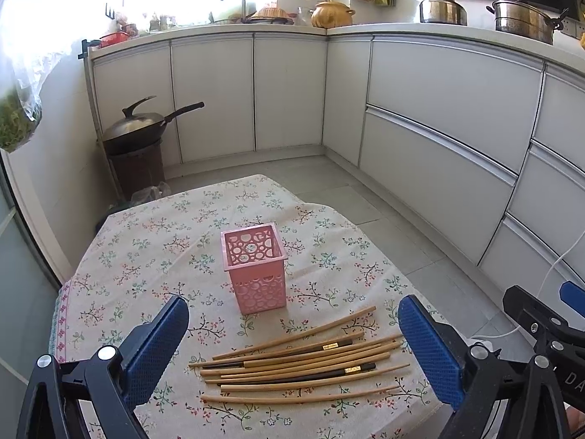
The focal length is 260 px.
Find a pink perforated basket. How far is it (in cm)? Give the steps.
Pixel: (253, 253)
Edge pixels: (248, 227), (264, 310)
Size in the image = sqrt((264 - 248)^2 + (310 - 227)^2) = 85 px
Actual size: about 12.0 cm
Distance = focal length * actual size / size in the image = 260 * 12.0 / 85 = 36.7 cm
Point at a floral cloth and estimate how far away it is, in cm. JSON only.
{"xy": [153, 251], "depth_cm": 44.7}
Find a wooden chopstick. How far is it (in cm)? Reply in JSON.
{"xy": [358, 313], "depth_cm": 35.0}
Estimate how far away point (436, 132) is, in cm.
72.2
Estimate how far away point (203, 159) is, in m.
1.290
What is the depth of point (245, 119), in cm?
125.5
